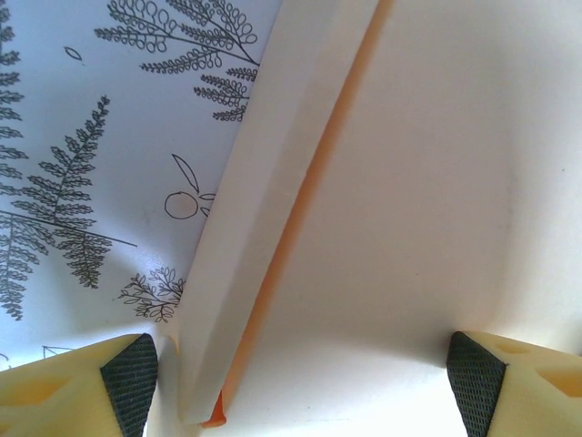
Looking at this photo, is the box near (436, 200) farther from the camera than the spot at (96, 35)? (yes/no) Yes.
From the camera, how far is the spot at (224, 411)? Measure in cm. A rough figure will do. 10 cm.
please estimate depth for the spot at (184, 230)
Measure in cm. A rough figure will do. 10 cm.
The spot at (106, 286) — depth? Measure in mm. 96 mm.
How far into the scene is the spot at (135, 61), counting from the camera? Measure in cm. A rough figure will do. 8 cm.
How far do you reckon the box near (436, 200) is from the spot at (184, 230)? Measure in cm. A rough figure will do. 7 cm.
